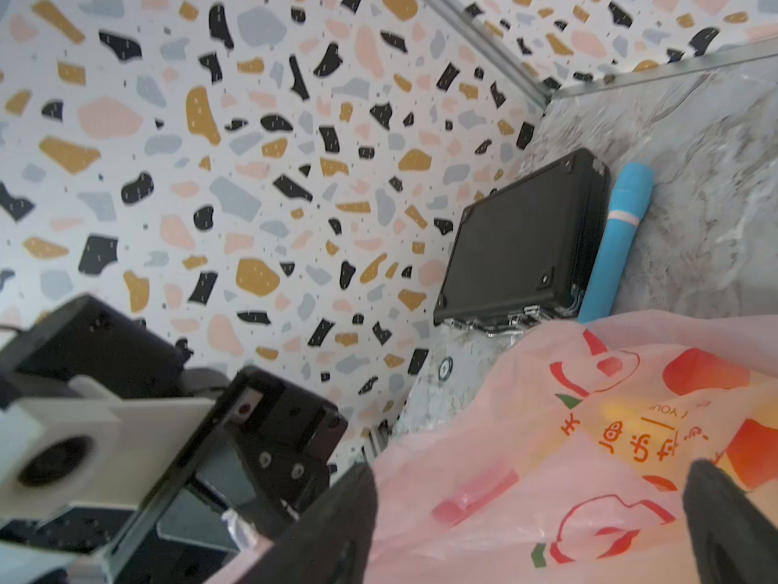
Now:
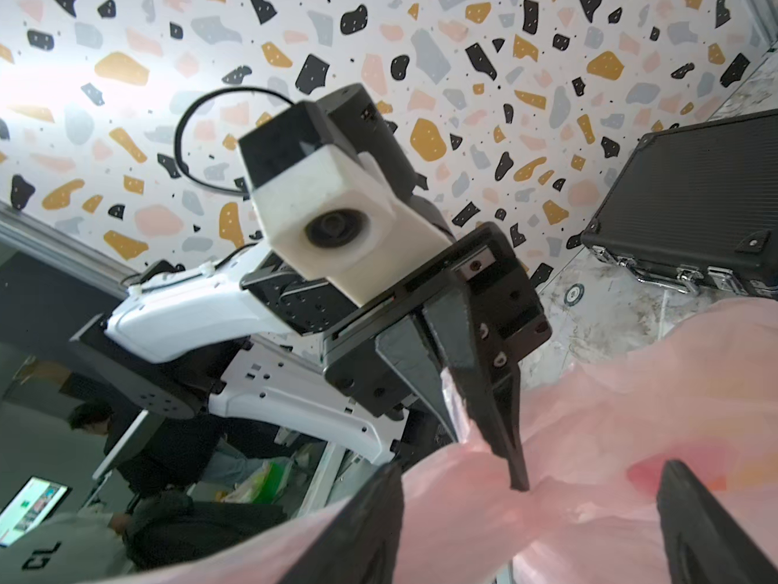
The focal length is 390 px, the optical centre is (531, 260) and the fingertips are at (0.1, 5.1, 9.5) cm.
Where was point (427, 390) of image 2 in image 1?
[219, 538]
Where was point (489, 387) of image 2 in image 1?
[272, 502]
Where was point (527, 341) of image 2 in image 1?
[325, 441]
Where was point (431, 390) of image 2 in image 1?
[222, 535]
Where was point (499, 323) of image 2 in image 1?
[292, 440]
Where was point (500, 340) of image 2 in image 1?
[295, 454]
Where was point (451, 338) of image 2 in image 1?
[230, 483]
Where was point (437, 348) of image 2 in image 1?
[218, 499]
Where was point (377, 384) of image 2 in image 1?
[183, 563]
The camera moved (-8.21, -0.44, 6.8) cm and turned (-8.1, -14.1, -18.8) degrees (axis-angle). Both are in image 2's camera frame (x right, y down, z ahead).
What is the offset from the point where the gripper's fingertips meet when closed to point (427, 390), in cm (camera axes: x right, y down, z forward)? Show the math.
Same point in image 1: (219, 538)
Lens distortion: small
Without the rotation = (219, 538) rotated by (8.1, 14.1, 18.8) degrees = (318, 354)
Disparity in x = 318 − 427 = -109 px
Pixels from centre = 318 − 531 = -213 px
Depth = (focal length × move right − pixels from centre × move ahead) / disparity = (390 × (-8.21) − (-213) × 6.8) / (-109) = (-3201.9 − (-1448.4)) / (-109) = -1753.5 / (-109) = 16.1 cm
Right of the camera ≈ -4.3 cm
Down from the camera ≈ 5.0 cm
From the fingertips = (right, down, depth) − fingertips = (-4.3, 5.0, 16.1) − (0.1, 5.1, 9.5) = (-4.4, -0.1, 6.6) cm
Is that point where the fingertips would close? no
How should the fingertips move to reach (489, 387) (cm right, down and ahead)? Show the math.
Same point in image 1: (272, 502)
Lens distortion: small
Without the rotation = (272, 502) rotated by (8.1, 14.1, 18.8) degrees = (359, 344)
Disparity in x = 359 − 489 = -130 px
Pixels from centre = 359 − 531 = -172 px
Depth = (focal length × move right − pixels from centre × move ahead) / disparity = (390 × (-8.21) − (-172) × 6.8) / (-130) = (-3201.9 − (-1169.6)) / (-130) = -2032.3 / (-130) = 15.6 cm
Right of the camera ≈ -1.7 cm
Down from the camera ≈ 4.7 cm
From the fingertips = (right, down, depth) − fingertips = (-1.7, 4.7, 15.6) − (0.1, 5.1, 9.5) = (-1.8, -0.4, 6.1) cm
Is that point where the fingertips would close? no
